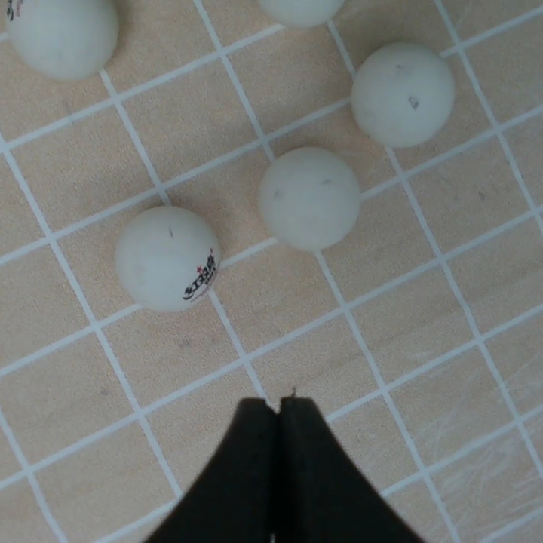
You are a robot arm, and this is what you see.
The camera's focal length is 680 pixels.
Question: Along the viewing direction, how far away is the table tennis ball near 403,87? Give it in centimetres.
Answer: 25.5 cm

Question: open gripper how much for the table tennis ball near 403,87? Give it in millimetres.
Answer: 39 mm

